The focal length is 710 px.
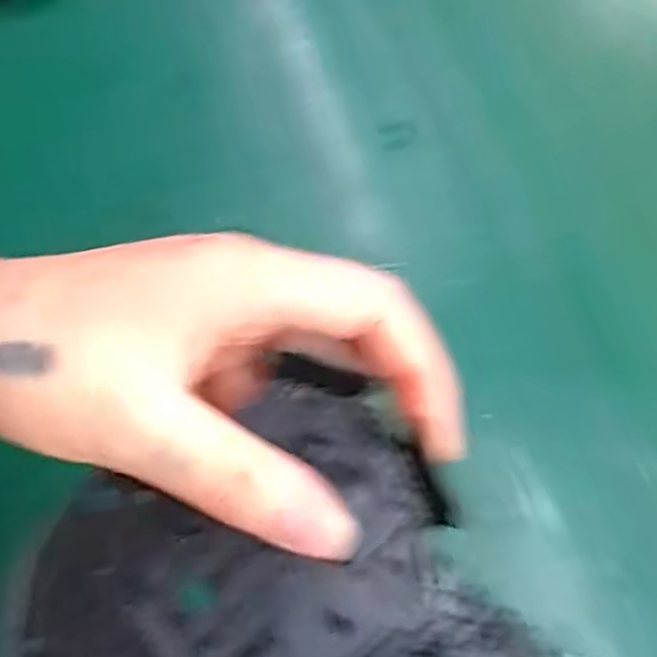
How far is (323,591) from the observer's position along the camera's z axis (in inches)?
7.58

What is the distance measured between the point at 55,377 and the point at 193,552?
0.056 meters

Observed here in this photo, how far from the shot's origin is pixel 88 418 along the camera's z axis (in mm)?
169

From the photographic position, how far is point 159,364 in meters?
0.171

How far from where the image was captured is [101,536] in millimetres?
184

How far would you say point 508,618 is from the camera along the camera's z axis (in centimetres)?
32.3

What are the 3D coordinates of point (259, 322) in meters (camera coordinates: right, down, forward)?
(-0.020, -0.004, 0.184)

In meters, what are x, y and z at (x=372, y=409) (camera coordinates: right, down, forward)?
(0.008, 0.018, 0.195)

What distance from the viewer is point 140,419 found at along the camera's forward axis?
169 millimetres

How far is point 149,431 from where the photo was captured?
0.170 metres

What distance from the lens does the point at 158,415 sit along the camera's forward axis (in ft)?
0.559

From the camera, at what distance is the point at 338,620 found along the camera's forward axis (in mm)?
192

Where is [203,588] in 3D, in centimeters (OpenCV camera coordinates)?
(-3.4, 6.0, 18.6)
